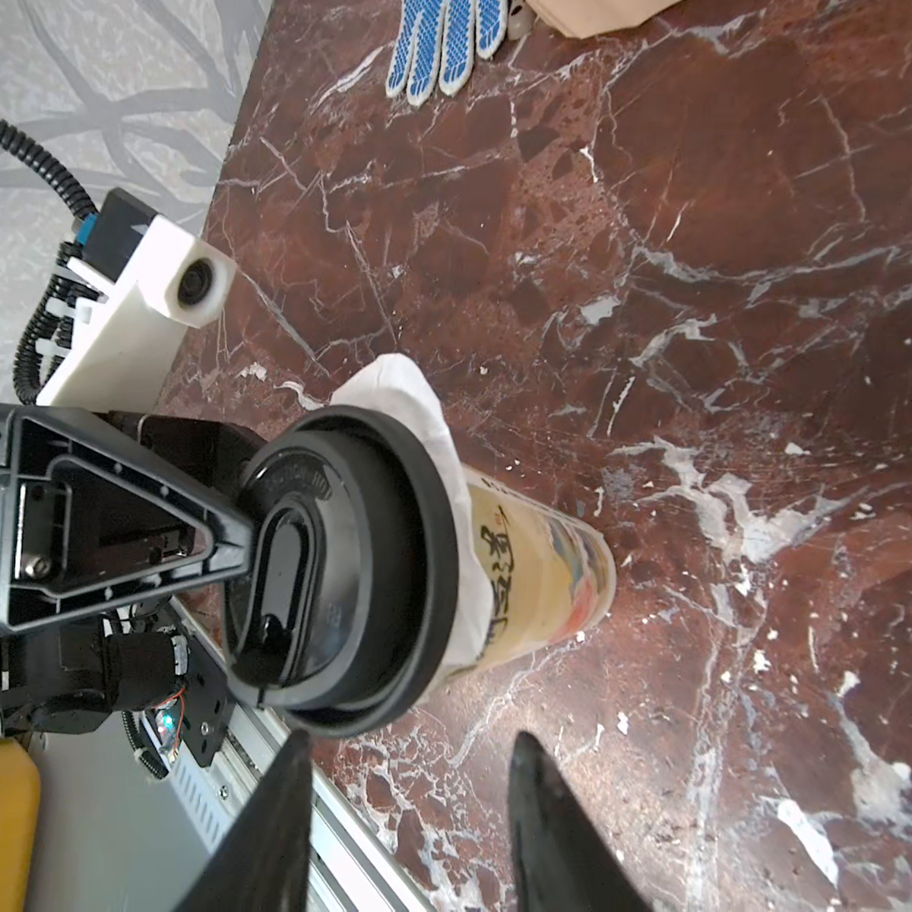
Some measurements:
[request] Check: the black lid located at <339, 615> lies to the left of the end effector? Write 1 for yes and 0 for no.
[reply] 1
[request] If I'm looking through this camera, how far away is the black lid located at <339, 615> (centimeters)?
[reply] approximately 13.0 centimeters
